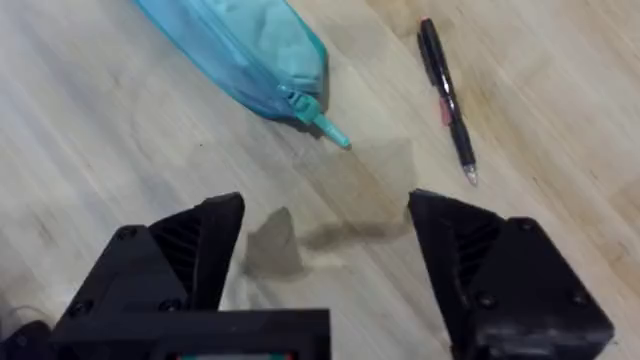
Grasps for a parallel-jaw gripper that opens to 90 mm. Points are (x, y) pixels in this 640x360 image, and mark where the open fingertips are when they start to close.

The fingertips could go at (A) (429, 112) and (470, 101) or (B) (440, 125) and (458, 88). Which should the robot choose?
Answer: A

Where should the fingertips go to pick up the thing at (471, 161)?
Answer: [[416, 93], [469, 70]]

